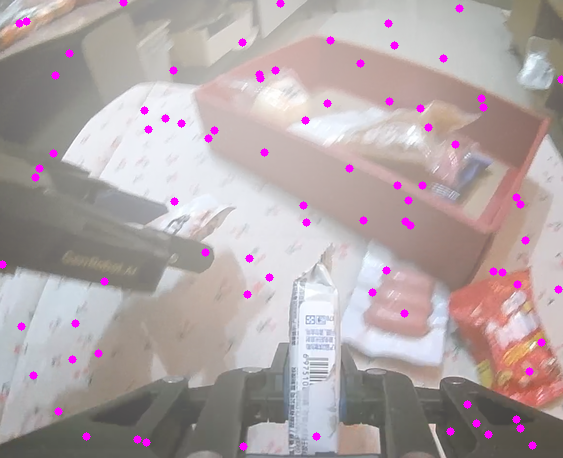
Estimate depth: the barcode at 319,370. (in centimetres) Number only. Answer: 9.6
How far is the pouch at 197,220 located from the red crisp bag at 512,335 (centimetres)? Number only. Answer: 21.9
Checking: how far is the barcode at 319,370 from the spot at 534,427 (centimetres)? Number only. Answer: 6.0
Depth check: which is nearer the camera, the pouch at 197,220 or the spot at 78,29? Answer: pouch at 197,220
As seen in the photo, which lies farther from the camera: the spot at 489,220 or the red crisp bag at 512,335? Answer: spot at 489,220
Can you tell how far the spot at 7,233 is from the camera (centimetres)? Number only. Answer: 9.9
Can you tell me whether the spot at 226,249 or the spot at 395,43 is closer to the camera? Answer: spot at 226,249
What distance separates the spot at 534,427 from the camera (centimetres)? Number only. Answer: 5.2
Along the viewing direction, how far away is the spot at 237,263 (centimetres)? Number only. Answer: 27.6
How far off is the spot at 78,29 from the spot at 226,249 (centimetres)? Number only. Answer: 43.6
